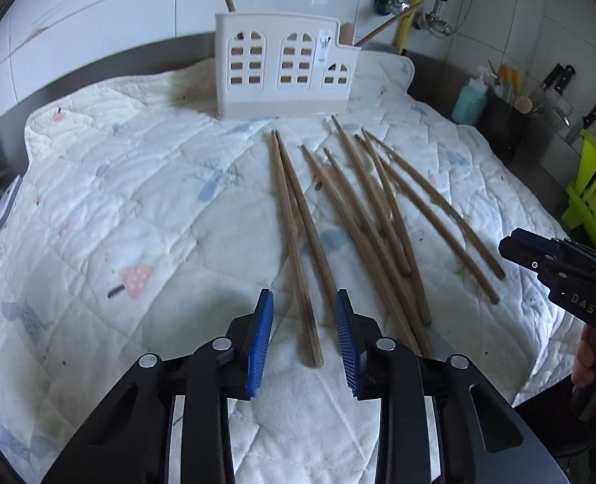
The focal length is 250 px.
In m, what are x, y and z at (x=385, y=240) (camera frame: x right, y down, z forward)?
(0.066, -0.001, 0.181)

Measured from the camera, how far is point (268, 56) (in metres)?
0.233

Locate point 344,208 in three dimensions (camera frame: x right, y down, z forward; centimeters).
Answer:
(3.7, -2.6, 19.3)

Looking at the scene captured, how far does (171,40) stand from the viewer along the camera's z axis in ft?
0.808

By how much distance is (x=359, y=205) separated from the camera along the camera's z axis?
0.646 feet

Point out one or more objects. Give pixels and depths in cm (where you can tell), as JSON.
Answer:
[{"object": "green rack", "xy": [593, 199]}, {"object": "white holder", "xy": [286, 77], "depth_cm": 26.2}]

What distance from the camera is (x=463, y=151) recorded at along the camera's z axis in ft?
1.012

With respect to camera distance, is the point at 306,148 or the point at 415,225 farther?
the point at 306,148

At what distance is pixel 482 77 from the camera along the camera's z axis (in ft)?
1.140

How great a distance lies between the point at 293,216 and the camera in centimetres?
18.3

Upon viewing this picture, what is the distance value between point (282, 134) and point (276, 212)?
12.7 centimetres

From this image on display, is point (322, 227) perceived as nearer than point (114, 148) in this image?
Yes

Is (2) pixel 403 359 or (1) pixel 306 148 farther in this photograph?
(1) pixel 306 148

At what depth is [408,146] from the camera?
0.945 feet

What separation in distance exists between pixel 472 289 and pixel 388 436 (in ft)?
0.540

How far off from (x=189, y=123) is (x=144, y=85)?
0.389ft

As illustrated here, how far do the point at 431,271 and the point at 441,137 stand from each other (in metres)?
0.282

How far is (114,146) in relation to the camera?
9.31 inches
